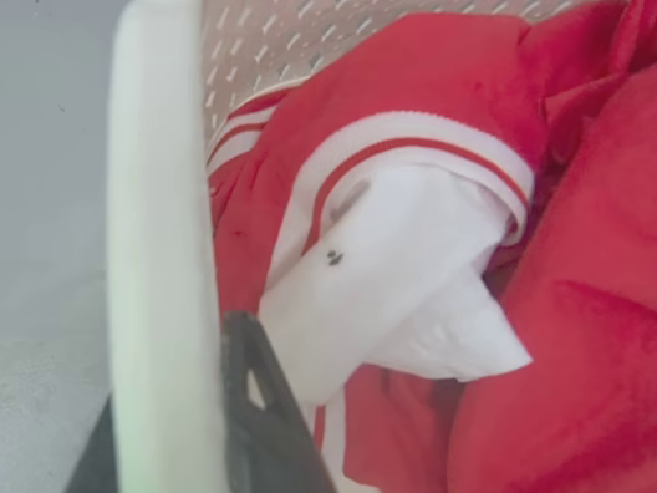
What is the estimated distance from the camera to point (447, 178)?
0.617ft

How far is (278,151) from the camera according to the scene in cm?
20.1

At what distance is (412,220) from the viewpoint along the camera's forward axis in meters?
0.183

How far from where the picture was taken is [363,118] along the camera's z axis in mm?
191
